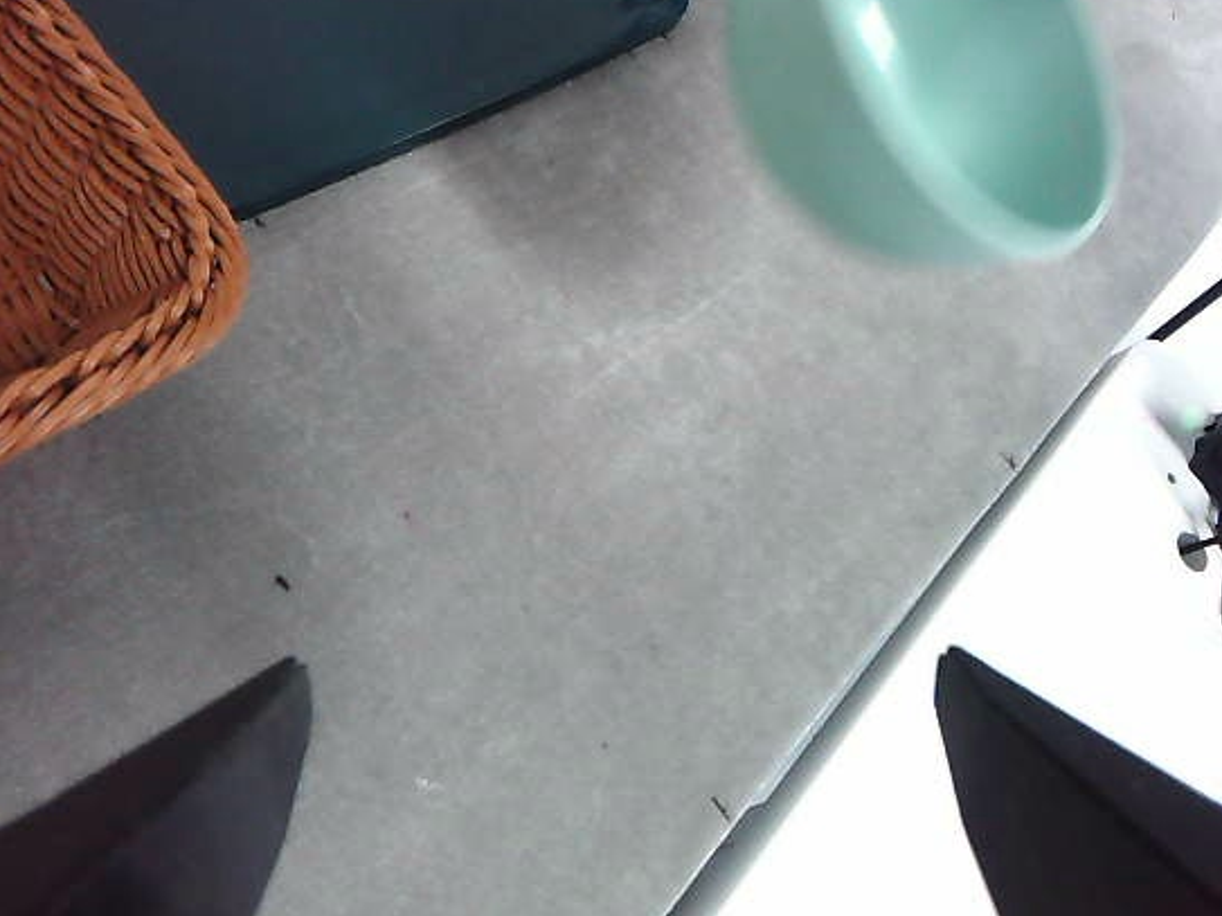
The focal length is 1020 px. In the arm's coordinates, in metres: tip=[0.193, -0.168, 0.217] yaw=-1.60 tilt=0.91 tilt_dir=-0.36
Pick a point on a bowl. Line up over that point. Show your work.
Bowl: at (926, 77)
Going straight down, the gripper lands at: (356, 851)
Offset right in the picture: about 0.130 m
Offset up in the picture: about 0.222 m
Picture right, in the arm's axes = (cos(yaw), sin(yaw)) = (cos(-1.60), sin(-1.60)) = (-0.029, -1.000)
Picture up, in the arm's axes = (-sin(yaw), cos(yaw)) = (1.000, -0.029)
Move = offset right * picture right + offset up * picture up = 0.130 * (-0.029, -1.000) + 0.222 * (1.000, -0.029) = (0.218, -0.136) m
Target = tip + move = (0.193, -0.168) + (0.218, -0.136) = (0.411, -0.304) m
Distance to move = sqrt(0.218^2 + (-0.136)^2) = 0.257 m
Lined up to begin with (within 0.02 m)? 0.257 >= 0.02, so no
